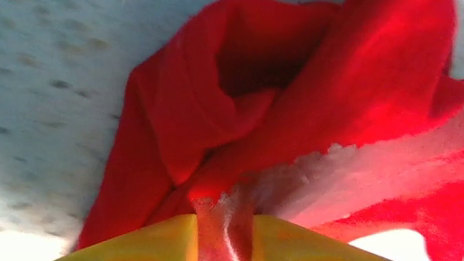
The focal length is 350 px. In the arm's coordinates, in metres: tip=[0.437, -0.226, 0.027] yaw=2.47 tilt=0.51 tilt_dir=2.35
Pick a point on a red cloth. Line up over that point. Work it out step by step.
Red cloth: at (264, 82)
Spot straight below the gripper: (224, 232)
Gap right in the picture ≈ 0.015 m
Gap up in the picture ≈ 0.039 m
Picture right, in the arm's axes = (cos(yaw), sin(yaw)) = (cos(2.47), sin(2.47)) = (-0.783, 0.622)
Picture up, in the arm's axes = (-sin(yaw), cos(yaw)) = (-0.622, -0.783)
Move = gap right × picture right + gap up × picture up = 0.015 × (-0.783, 0.622) + 0.039 × (-0.622, -0.783) = (-0.036, -0.021) m
New position = tip + move = (0.437, -0.226) + (-0.036, -0.021) = (0.401, -0.247) m
Length of the move = √((-0.036)² + (-0.021)²) = 0.042 m
Already lined up (within 0.02 m)? 0.042 ≥ 0.02, so no
